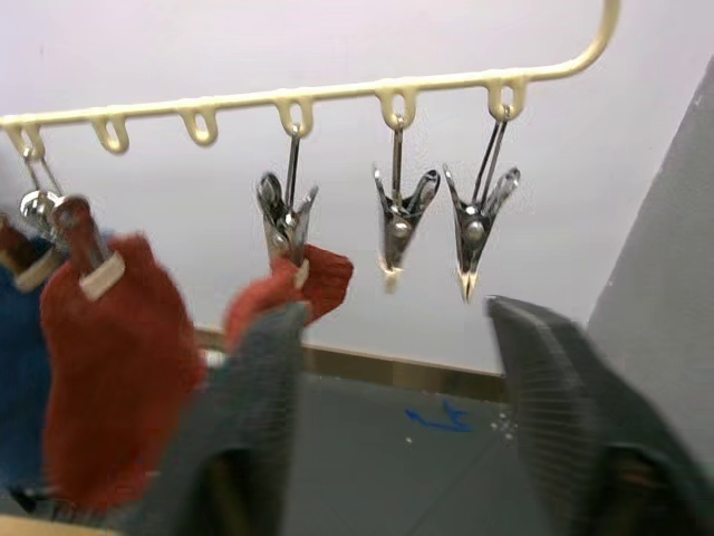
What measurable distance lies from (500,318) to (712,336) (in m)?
0.806

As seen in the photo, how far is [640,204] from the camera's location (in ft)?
2.882

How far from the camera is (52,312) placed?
0.656 feet

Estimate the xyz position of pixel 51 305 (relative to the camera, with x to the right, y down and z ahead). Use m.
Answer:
(-0.141, 0.018, 0.199)

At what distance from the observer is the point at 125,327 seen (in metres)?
0.231

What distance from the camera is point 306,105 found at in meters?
0.229

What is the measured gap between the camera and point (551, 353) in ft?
0.247

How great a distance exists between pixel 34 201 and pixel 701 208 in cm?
87.7

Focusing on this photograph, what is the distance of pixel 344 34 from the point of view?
766 millimetres

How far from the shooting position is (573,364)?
0.072m

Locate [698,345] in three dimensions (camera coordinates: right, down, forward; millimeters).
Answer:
(567, 131, 712)

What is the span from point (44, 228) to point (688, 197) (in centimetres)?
88.9

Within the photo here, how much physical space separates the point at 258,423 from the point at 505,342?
0.192 ft

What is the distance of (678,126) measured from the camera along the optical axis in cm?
78.2

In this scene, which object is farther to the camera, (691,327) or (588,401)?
(691,327)

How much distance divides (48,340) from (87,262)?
0.130ft

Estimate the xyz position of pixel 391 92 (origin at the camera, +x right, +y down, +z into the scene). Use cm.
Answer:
(1.7, -8.7, 21.6)

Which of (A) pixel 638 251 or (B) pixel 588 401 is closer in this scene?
(B) pixel 588 401

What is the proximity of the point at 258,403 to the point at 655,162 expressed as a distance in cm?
100.0

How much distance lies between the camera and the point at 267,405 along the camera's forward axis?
0.065 m
